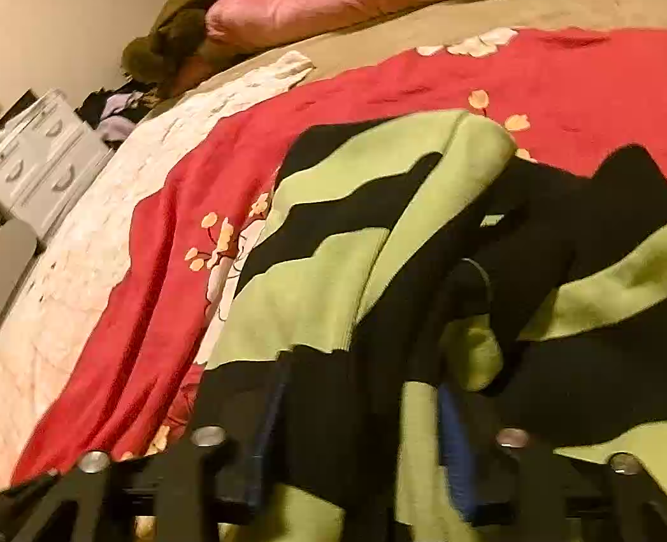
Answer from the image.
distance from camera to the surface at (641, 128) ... 17.7 centimeters
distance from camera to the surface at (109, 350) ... 30.5 centimeters
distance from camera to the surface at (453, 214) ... 11.7 centimeters
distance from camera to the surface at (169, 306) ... 30.3 centimeters
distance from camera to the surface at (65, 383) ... 33.9 centimeters
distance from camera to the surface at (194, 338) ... 26.5 centimeters
